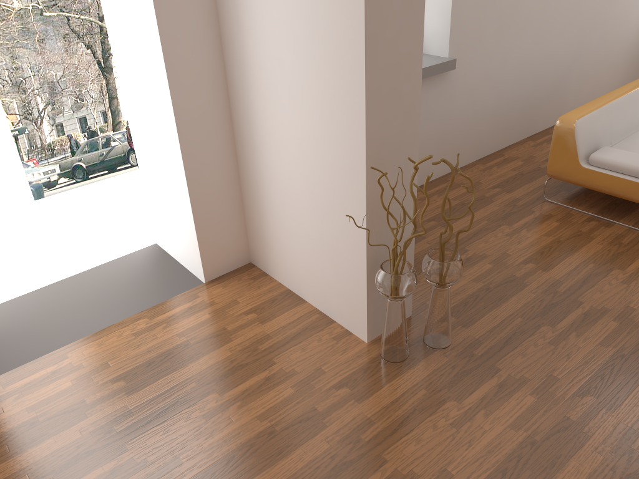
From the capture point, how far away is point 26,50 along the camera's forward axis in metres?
4.29

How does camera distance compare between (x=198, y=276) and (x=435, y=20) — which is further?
(x=435, y=20)

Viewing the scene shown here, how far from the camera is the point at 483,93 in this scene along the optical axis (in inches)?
186

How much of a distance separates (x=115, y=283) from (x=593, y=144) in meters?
3.60

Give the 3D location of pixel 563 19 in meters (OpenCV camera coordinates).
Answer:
(2.26, -2.04, 5.12)

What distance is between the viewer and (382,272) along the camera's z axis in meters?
2.58

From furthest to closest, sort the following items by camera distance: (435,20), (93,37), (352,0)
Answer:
(93,37) > (435,20) > (352,0)

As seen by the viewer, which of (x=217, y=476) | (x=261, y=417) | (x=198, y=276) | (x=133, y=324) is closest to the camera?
(x=217, y=476)

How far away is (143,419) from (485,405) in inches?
62.5

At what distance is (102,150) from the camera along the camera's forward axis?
496 centimetres

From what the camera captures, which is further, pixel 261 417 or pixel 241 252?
pixel 241 252

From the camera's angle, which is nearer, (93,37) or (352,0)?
(352,0)

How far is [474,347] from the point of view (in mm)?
2889

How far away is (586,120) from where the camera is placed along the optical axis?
3988 mm

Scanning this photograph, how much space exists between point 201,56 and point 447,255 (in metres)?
1.67

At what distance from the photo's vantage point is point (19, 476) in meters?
2.34

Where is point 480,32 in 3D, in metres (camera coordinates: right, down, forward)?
(1.28, -1.65, 4.41)

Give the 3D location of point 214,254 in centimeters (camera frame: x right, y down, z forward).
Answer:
(-67, 10, 350)

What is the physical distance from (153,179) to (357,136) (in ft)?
5.63

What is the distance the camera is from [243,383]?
2748mm

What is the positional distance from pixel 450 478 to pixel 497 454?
242mm

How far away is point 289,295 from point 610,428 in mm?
1809

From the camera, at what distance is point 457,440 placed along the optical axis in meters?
2.39
